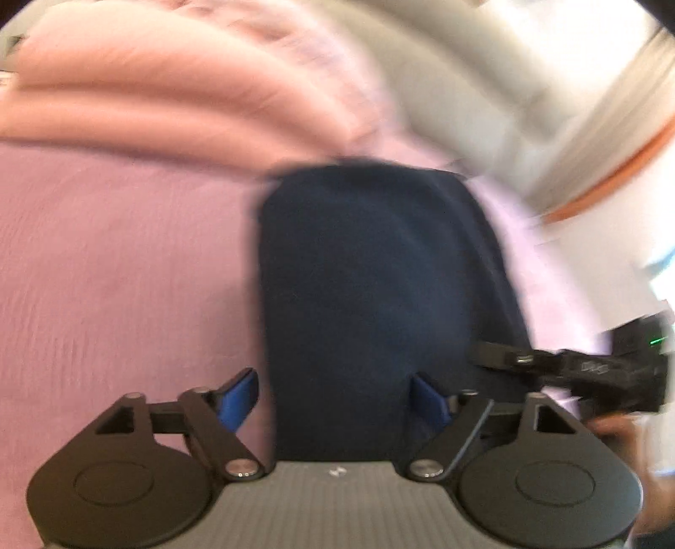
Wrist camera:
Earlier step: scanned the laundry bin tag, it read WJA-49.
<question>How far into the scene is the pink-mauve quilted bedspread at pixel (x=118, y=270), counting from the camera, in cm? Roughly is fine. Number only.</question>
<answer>22</answer>
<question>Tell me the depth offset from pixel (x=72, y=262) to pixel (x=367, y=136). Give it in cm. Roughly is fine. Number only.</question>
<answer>35</answer>
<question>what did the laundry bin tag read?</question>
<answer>The laundry bin tag read WJA-49.</answer>
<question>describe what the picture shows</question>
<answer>A blurry wrist-camera view of a dark navy cloth item lying on a pink bed, with gripper jaws in the foreground, another gripper at the right and peach bedding behind.</answer>
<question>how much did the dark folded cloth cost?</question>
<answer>can't tell from the photo</answer>
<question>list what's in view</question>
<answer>dark cloth, pink bedspread, peach bedding, gripper jaws, second gripper, part of a hand</answer>
